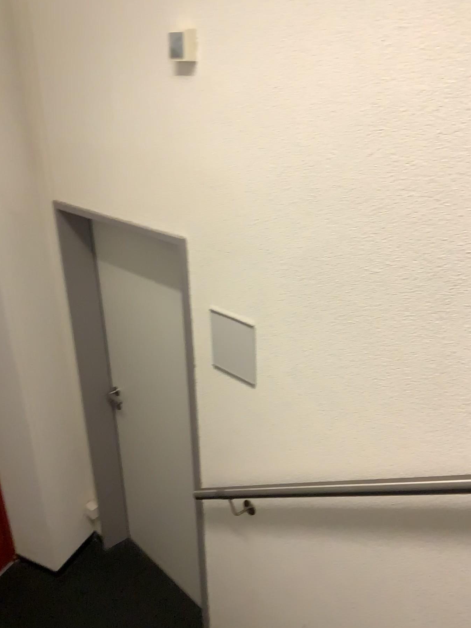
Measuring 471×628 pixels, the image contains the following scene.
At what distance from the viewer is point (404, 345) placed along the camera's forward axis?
132cm

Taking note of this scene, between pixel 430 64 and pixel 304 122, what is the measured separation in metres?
0.34

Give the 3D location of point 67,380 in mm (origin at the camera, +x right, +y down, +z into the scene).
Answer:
(-868, 342, 2899)

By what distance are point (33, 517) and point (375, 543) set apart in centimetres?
203

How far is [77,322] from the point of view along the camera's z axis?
277 cm

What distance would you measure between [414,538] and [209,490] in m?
0.90

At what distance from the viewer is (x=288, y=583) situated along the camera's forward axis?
1.94 metres

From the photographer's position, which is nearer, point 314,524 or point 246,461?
point 314,524

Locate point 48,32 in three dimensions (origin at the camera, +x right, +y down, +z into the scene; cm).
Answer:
(-70, -105, 209)

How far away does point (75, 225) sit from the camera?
8.56 feet

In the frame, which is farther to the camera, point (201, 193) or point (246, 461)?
point (246, 461)

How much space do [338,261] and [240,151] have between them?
1.38ft

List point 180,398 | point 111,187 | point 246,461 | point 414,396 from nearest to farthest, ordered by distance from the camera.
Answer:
point 414,396 → point 246,461 → point 111,187 → point 180,398

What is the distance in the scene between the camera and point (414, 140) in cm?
116

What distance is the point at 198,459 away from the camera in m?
2.16

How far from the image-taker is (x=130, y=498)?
314 centimetres

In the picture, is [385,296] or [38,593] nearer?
[385,296]

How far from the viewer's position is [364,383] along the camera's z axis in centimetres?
144

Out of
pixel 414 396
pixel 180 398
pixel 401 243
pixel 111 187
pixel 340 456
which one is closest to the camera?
pixel 401 243

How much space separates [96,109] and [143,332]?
3.12 ft

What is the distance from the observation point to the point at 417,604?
4.98 feet

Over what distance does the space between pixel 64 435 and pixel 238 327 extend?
167 cm

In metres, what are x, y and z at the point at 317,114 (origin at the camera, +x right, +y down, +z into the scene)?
(0.19, -0.47, 1.31)
